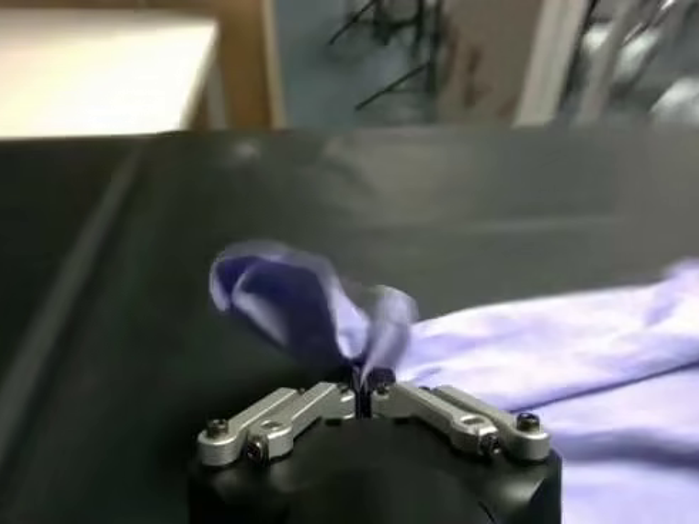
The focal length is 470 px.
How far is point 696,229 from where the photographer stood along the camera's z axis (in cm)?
45.8

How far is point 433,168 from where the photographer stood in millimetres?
527

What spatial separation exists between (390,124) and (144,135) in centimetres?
190.4

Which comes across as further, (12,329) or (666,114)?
(666,114)

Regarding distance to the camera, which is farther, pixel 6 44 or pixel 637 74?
pixel 637 74

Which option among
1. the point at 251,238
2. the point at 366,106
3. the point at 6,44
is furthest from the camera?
the point at 366,106

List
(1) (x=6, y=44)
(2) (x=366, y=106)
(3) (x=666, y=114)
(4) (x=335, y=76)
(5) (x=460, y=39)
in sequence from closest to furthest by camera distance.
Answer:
(1) (x=6, y=44) < (5) (x=460, y=39) < (3) (x=666, y=114) < (2) (x=366, y=106) < (4) (x=335, y=76)

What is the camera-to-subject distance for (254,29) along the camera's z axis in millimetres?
966

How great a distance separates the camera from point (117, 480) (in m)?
0.27

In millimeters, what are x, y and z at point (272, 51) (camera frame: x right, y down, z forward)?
(-165, -448, 994)

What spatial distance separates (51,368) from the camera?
0.32 m

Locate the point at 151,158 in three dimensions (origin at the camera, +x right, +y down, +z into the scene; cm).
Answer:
(-22.7, -11.8, 53.0)

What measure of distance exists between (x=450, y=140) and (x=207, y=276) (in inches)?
13.50

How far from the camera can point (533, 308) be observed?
0.36m

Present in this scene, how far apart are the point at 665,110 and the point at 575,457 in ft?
7.57

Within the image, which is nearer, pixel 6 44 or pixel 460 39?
pixel 6 44

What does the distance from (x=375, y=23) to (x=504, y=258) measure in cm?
335.7

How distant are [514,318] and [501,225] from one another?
0.438ft

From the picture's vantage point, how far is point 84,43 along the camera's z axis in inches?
33.47

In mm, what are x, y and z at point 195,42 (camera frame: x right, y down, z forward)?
(-291, -415, 874)

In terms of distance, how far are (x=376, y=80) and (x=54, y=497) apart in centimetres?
280.8

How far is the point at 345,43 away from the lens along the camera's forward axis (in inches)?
127.56

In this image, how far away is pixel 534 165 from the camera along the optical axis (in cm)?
53.6
